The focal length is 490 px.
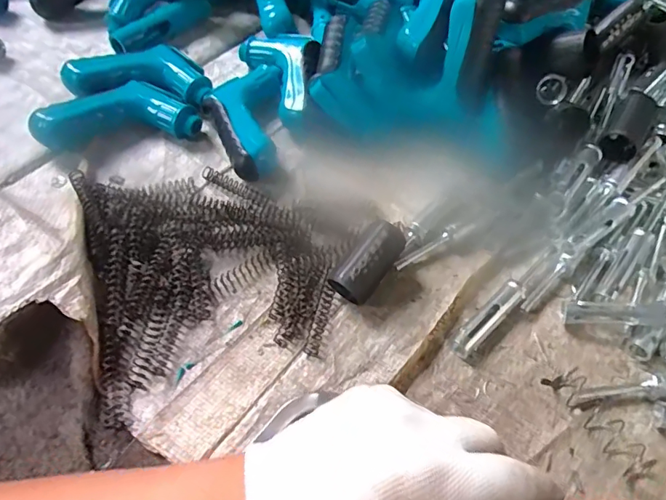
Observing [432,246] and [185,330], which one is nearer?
[185,330]

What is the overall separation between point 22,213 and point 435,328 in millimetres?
332

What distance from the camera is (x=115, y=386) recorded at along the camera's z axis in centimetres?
33.6

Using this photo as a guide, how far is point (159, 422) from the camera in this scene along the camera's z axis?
329 mm

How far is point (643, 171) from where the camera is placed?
0.467 m

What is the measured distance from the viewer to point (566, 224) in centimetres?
40.3

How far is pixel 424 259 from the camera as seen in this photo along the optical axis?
41.2 centimetres

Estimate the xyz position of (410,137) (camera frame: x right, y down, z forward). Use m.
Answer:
(0.073, -0.105, 0.461)

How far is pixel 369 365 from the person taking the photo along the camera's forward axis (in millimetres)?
357

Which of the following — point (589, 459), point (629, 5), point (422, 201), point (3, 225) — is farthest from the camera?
point (629, 5)

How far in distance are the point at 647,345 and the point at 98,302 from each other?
15.92 inches

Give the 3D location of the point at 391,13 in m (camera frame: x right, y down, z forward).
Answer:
(0.059, -0.239, 0.496)

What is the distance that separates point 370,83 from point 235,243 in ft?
0.658

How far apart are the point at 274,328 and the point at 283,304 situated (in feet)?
0.063

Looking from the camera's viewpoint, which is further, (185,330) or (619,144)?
(619,144)

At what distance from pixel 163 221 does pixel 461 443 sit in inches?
11.73

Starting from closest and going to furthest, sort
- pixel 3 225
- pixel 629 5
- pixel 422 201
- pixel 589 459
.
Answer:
pixel 589 459 → pixel 3 225 → pixel 422 201 → pixel 629 5

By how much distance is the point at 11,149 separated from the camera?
46.6cm

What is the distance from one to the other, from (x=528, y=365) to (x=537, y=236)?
0.119 metres

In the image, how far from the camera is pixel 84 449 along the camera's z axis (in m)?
0.321

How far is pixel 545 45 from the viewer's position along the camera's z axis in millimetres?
458

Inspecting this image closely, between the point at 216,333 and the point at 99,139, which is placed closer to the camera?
the point at 216,333

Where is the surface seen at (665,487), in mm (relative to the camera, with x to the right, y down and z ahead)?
(220, 157, 326)
